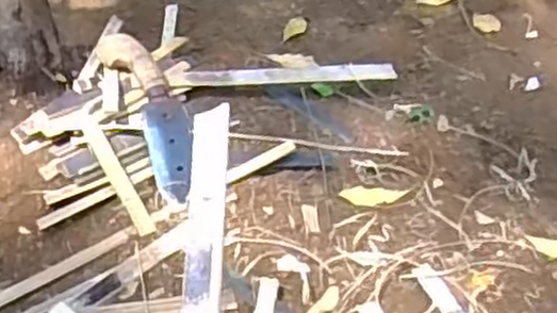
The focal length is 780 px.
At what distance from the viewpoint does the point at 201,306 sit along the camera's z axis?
35.3 centimetres

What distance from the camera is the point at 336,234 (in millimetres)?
1156

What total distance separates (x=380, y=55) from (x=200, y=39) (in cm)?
36.7

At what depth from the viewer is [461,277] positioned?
3.724 ft

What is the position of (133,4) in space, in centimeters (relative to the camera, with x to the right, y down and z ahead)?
(-33.3, -35.2, 175.9)

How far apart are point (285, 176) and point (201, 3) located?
659 millimetres

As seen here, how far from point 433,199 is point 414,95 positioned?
0.954 feet

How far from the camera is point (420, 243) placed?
118.0 cm

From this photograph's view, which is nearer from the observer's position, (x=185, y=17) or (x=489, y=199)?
(x=489, y=199)

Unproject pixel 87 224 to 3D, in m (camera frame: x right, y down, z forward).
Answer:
(-0.285, 0.102, 1.142)

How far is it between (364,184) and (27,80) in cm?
58.4

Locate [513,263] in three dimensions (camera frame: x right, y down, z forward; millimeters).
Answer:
(324, 148, 1166)

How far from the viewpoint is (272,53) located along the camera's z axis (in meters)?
1.586

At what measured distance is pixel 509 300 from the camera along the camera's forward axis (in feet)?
3.629

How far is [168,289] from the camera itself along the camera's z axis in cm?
105.0

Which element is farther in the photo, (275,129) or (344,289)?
(275,129)

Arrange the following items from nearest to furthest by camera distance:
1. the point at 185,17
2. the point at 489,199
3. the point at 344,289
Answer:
1. the point at 344,289
2. the point at 489,199
3. the point at 185,17

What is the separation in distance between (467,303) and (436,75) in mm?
589

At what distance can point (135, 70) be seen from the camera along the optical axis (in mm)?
1297

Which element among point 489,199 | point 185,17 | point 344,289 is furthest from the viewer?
point 185,17

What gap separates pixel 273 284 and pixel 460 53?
816mm

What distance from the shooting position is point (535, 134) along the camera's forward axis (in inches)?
56.18
